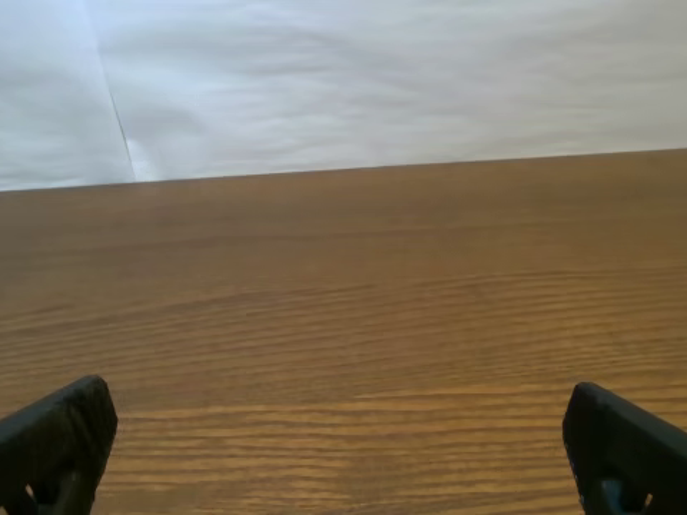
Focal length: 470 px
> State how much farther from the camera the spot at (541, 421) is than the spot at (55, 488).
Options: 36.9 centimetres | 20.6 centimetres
20.6 centimetres
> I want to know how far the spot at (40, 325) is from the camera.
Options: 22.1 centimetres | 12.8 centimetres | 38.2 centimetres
38.2 centimetres
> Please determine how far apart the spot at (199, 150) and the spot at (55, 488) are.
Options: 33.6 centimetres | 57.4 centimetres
57.4 centimetres
